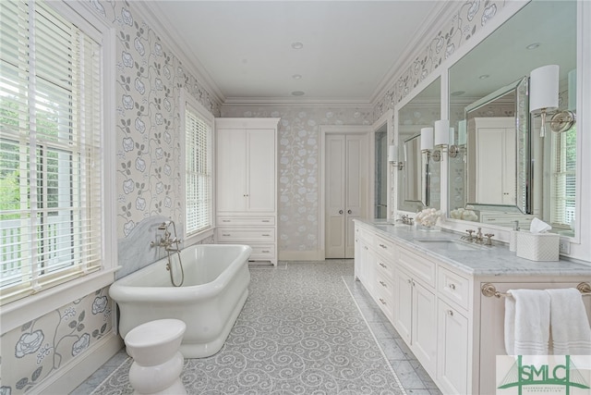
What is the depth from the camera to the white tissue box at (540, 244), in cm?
132.1
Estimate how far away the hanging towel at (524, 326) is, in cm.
112.4
